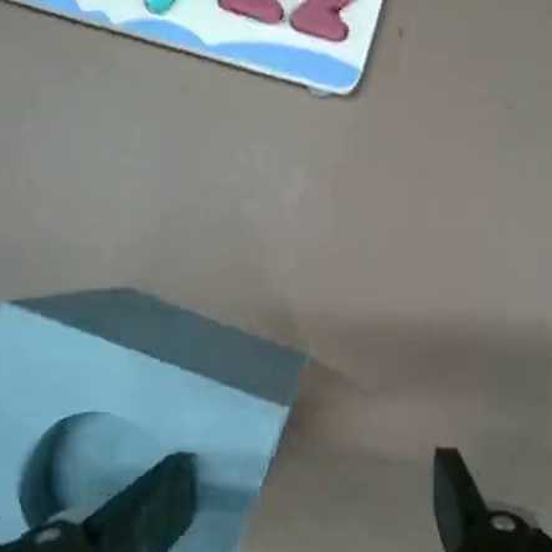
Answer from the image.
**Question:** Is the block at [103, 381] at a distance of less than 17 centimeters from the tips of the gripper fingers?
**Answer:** yes

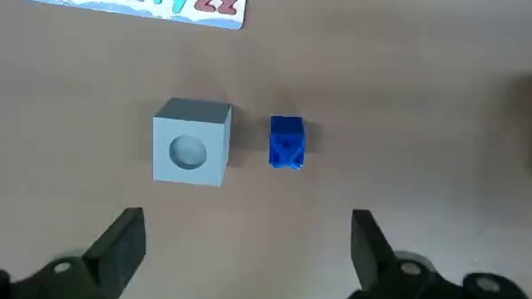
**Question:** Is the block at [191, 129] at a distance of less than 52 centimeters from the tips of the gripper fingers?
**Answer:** yes

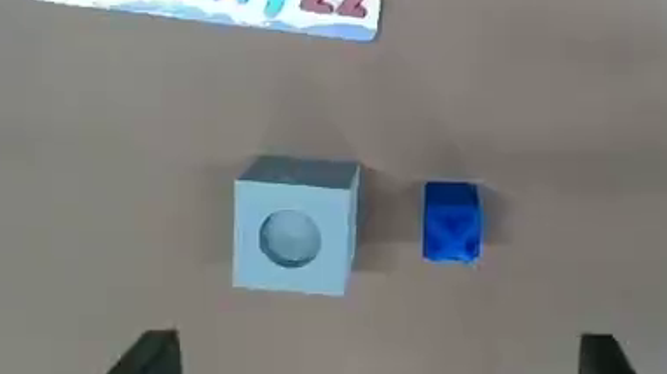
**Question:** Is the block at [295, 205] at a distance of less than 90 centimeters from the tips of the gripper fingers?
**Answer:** yes

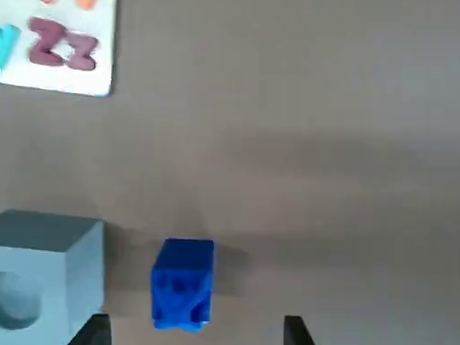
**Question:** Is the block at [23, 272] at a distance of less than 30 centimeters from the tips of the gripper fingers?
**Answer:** yes

